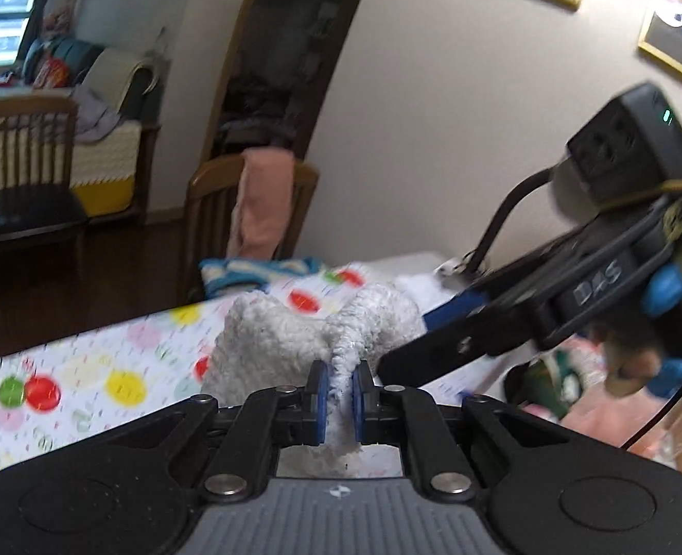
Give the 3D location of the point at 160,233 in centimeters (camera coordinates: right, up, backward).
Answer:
(-88.3, 21.4, -173.7)

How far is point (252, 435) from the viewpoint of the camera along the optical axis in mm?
73

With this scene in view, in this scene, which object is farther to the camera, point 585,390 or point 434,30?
point 434,30

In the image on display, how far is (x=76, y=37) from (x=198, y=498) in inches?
150.68

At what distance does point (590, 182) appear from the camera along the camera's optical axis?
0.18 metres

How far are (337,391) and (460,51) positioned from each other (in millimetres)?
882

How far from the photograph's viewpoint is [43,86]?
1.81 m

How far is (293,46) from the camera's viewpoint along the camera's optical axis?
2.78 metres

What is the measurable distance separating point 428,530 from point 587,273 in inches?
4.33

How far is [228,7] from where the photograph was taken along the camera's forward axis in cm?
143.0

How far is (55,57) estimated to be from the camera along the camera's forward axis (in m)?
2.01

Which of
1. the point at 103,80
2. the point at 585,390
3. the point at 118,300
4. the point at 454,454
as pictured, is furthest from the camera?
the point at 103,80

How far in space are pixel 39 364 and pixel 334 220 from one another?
885 mm

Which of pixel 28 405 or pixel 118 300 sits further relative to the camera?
pixel 118 300

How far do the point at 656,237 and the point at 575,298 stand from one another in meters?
0.05

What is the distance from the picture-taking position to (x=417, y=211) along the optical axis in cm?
92.8

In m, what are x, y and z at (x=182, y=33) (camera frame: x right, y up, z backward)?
(-0.707, 1.090, -1.362)

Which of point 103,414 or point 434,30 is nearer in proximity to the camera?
point 103,414

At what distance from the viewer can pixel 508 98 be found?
718 mm

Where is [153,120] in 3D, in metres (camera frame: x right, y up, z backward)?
(-0.879, 0.732, -1.545)

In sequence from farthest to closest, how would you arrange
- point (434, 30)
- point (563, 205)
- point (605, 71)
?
point (434, 30)
point (605, 71)
point (563, 205)

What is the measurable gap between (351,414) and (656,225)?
137 mm

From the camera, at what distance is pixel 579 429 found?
304 mm
